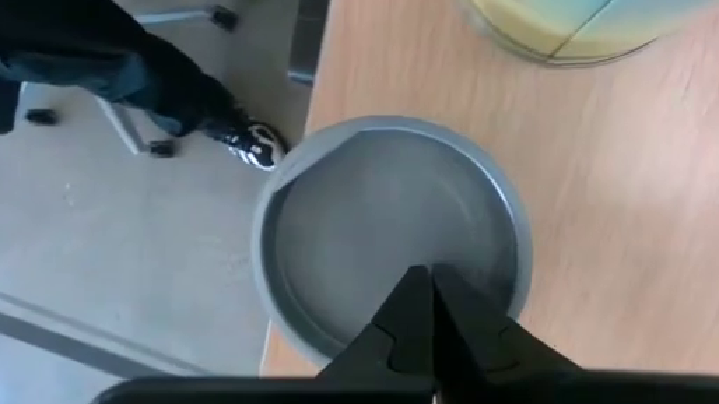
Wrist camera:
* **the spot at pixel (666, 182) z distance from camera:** 14.6 cm
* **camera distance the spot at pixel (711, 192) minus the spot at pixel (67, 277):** -103.8 cm
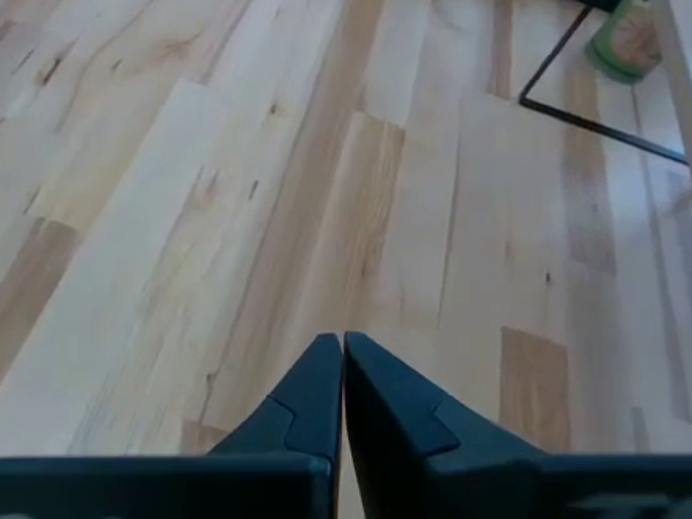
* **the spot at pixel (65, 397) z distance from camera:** 24.0 cm
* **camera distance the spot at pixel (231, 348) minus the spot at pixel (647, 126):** -23.2 cm
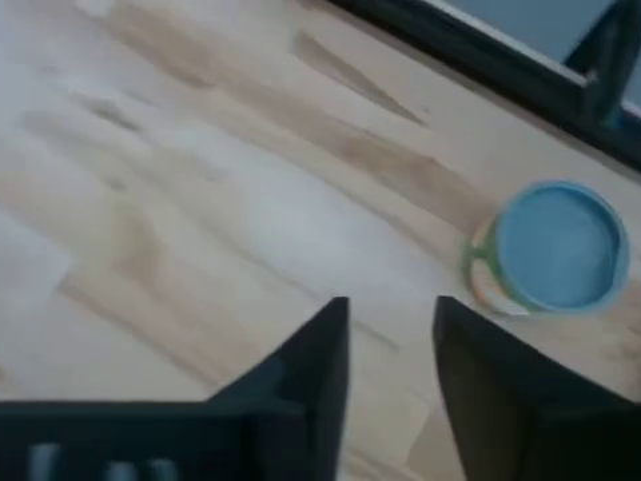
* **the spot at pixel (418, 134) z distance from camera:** 27.6 cm
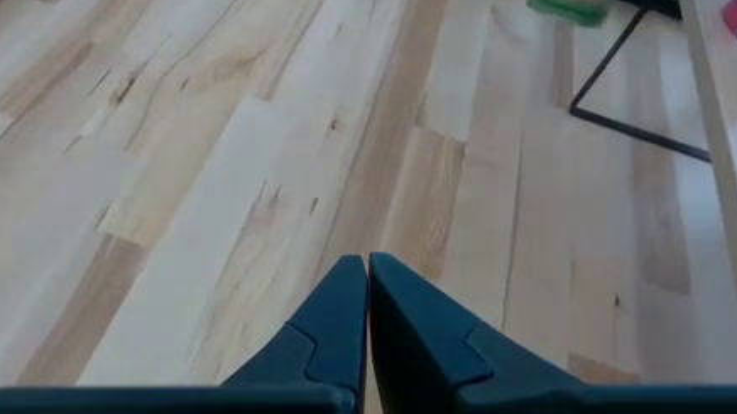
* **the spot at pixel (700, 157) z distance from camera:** 50.2 cm
